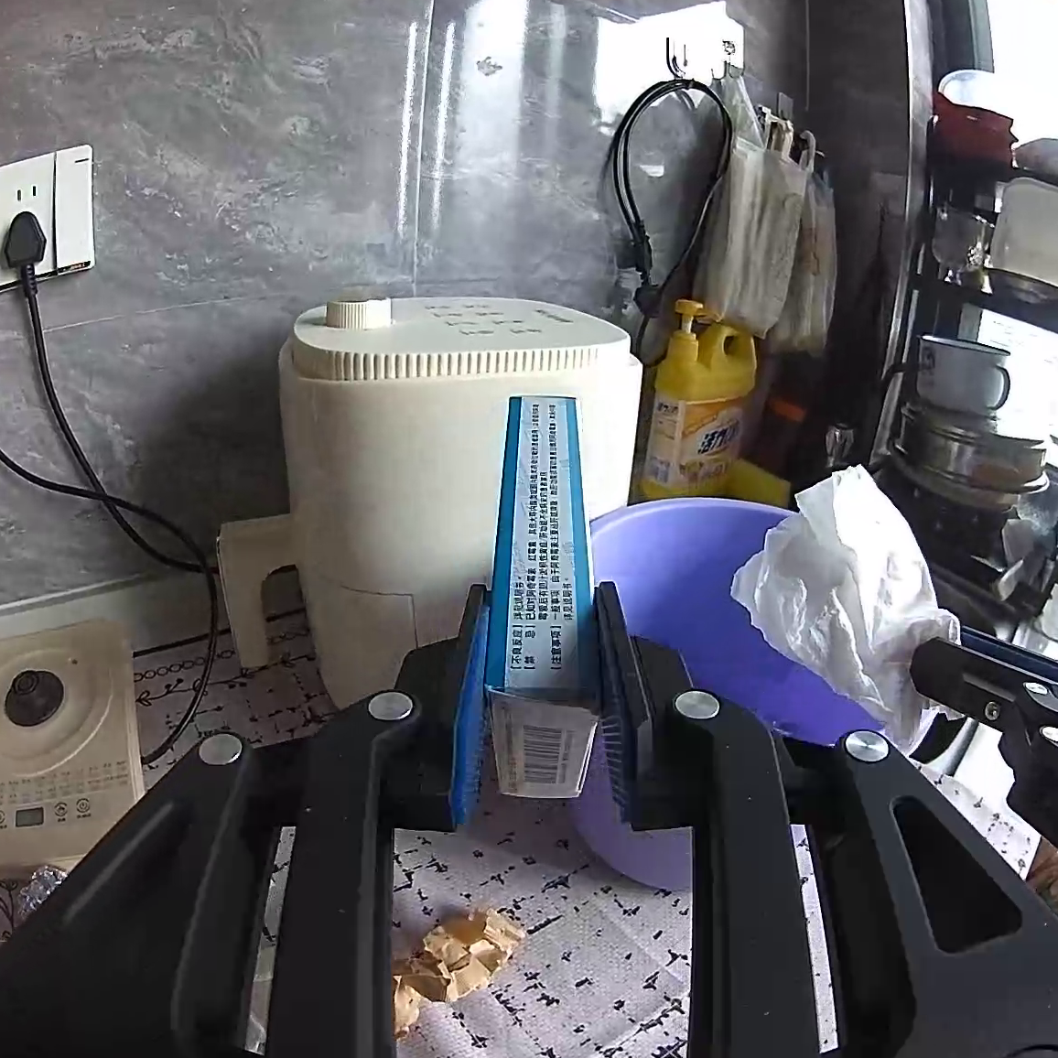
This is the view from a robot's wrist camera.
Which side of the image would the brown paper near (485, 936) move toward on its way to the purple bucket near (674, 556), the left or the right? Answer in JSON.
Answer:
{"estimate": "right"}
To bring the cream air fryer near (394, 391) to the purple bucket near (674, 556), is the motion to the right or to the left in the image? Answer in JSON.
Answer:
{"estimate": "right"}
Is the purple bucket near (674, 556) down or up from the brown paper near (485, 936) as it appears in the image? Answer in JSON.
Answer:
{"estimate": "up"}
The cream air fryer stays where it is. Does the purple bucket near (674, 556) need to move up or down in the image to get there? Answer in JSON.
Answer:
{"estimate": "up"}
